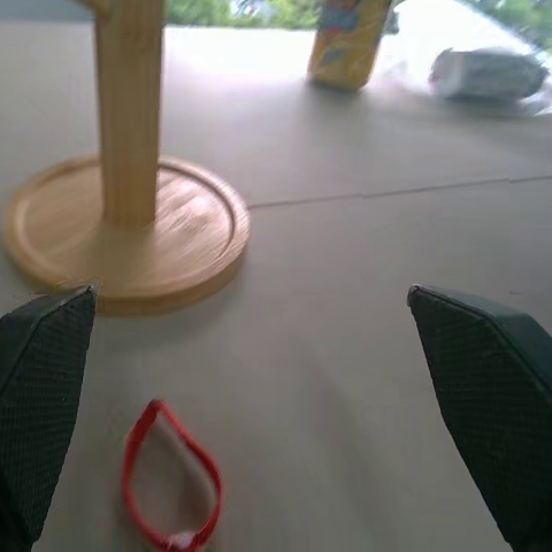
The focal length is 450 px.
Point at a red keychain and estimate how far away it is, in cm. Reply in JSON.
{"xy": [147, 419], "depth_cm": 15.7}
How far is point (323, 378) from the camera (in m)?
0.184
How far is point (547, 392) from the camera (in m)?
0.061
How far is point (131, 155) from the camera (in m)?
0.217
